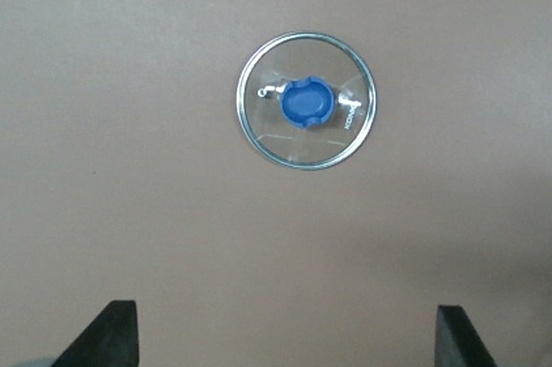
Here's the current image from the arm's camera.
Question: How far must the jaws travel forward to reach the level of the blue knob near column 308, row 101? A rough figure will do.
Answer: 0.43m

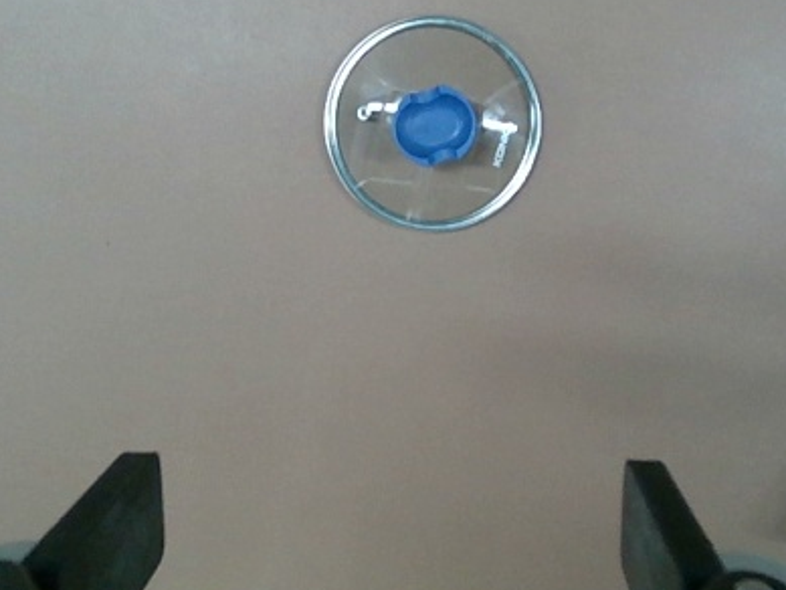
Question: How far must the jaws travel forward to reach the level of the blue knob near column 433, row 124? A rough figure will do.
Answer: 0.43m

